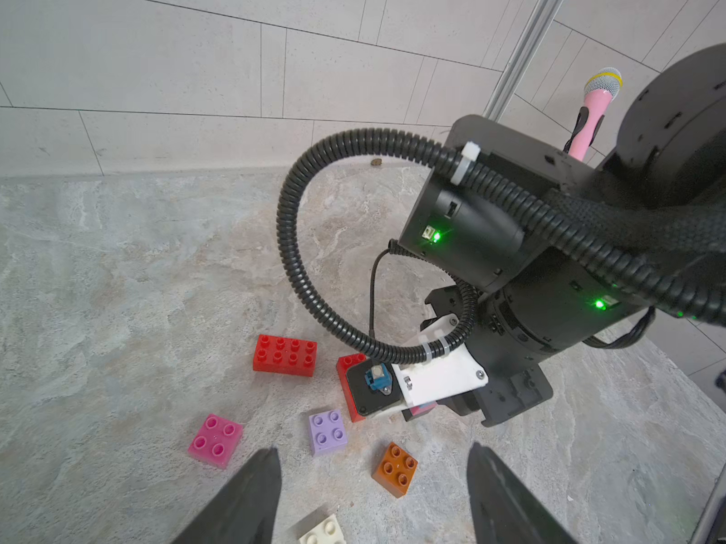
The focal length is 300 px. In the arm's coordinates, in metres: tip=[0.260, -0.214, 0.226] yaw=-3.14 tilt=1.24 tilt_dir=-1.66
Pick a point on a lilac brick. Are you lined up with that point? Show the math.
Lilac brick: at (329, 439)
Spot straight below the gripper: (302, 540)
Error right in the image ≈ 0.010 m
Error up in the image ≈ 0.068 m
Image right, in the arm's axes = (cos(yaw), sin(yaw)) = (cos(-3.14), sin(-3.14)) = (-1.000, -0.002)
Image up, in the arm's axes = (-sin(yaw), cos(yaw)) = (0.002, -1.000)
Move = error right * image right + error up * image up = 0.010 * (-1.000, -0.002) + 0.068 * (0.002, -1.000) = (-0.010, -0.068) m
New position = tip + move = (0.260, -0.214) + (-0.010, -0.068) = (0.250, -0.282) m
Distance to move = sqrt((-0.010)^2 + (-0.068)^2) = 0.069 m
Lined up (within 0.02 m)? 0.069 >= 0.02, so no
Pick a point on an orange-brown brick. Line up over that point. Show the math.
Orange-brown brick: at (395, 471)
Spot straight below the gripper: (302, 540)
Error right in the image ≈ 0.074 m
Error up in the image ≈ 0.048 m
Image right, in the arm's axes = (cos(yaw), sin(yaw)) = (cos(-3.14), sin(-3.14)) = (-1.000, -0.002)
Image up, in the arm's axes = (-sin(yaw), cos(yaw)) = (0.002, -1.000)
Move = error right * image right + error up * image up = 0.074 * (-1.000, -0.002) + 0.048 * (0.002, -1.000) = (-0.074, -0.048) m
New position = tip + move = (0.260, -0.214) + (-0.074, -0.048) = (0.186, -0.262) m
Distance to move = sqrt((-0.074)^2 + (-0.048)^2) = 0.088 m
Lined up already (within 0.02 m)? 0.088 >= 0.02, so no
